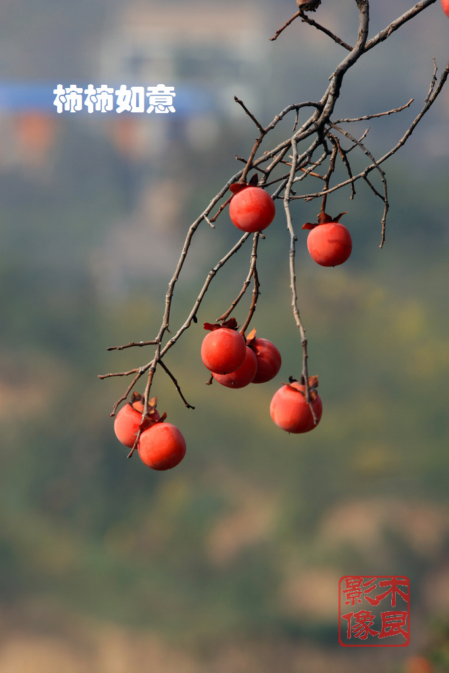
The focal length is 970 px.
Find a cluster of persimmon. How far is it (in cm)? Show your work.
Location: (242, 349)
Edge pixels: (167, 468), (323, 212)
Apparent span = √((323 − 167)² + (468 − 212)²) = 300 px
Physical span ≈ 29.3 cm
Distance = focal length × physical span ÷ apparent span = 970 × 29.3 ÷ 300 = 94.7 cm
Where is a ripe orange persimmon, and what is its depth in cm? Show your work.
Location: (296, 407)
Edge pixels: (282, 428), (315, 376)
Apparent span = √((315 − 282)² + (428 − 376)²) = 62 px
Physical span ≈ 5.7 cm
Distance = focal length × physical span ÷ apparent span = 970 × 5.7 ÷ 62 = 89.2 cm
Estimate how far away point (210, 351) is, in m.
0.945
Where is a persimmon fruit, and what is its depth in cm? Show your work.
Location: (329, 241)
Edge pixels: (320, 213), (336, 265)
Apparent span = √((336 − 320)² + (265 − 213)²) = 54 px
Physical span ≈ 5.7 cm
Distance = focal length × physical span ÷ apparent span = 970 × 5.7 ÷ 54 = 102.4 cm
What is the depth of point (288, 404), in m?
0.900
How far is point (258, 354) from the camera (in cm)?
99.2
